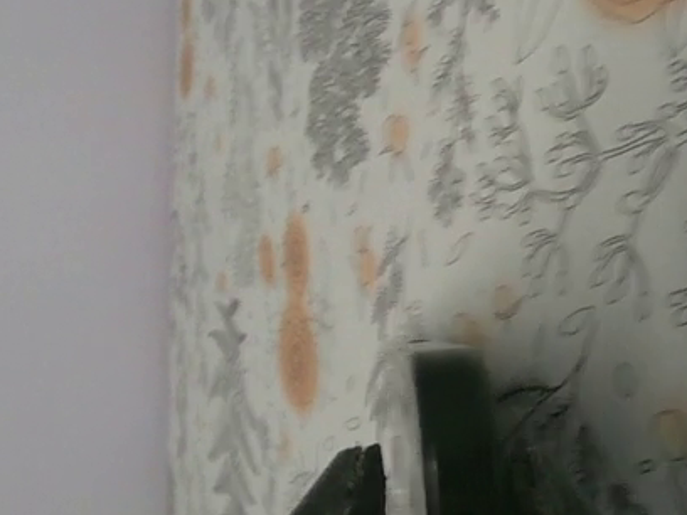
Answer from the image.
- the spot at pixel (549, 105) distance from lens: 15.5 centimeters
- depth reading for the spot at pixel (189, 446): 49.9 centimeters
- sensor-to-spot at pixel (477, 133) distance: 18.1 centimeters
